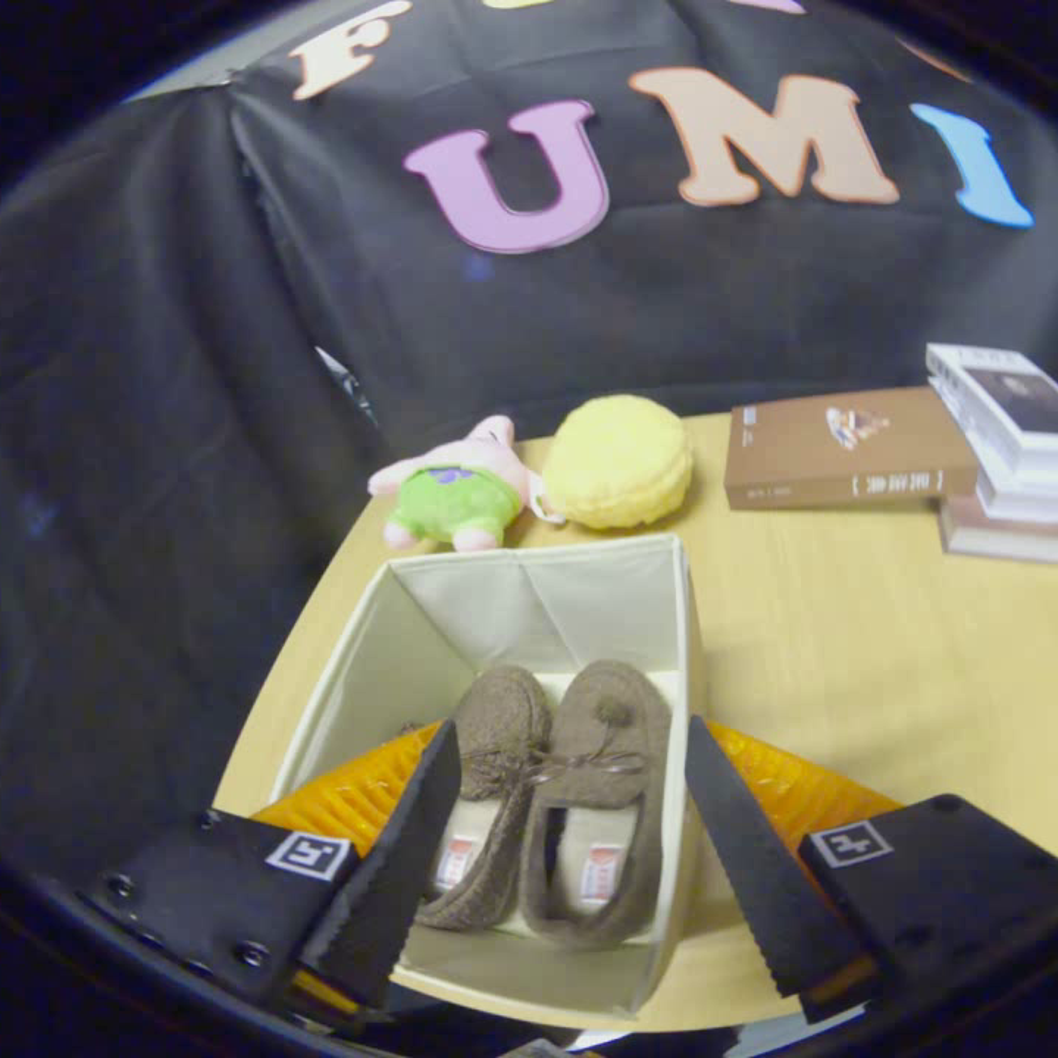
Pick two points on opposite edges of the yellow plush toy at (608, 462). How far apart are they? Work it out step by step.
True size ≈ 15.0 cm
Edges: (547, 462), (692, 462)
Apparent size = 692 - 547 = 145 px
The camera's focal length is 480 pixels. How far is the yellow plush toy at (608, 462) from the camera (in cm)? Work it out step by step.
Distance = focal length * true size / apparent size = 480 * 15.0 / 145 = 49.7 cm
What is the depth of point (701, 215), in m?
0.518
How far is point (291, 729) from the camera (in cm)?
43.6
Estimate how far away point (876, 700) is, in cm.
31.3
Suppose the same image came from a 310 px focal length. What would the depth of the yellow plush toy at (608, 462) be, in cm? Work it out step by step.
Distance = focal length * true size / apparent size = 310 * 15.0 / 145 = 32.1 cm
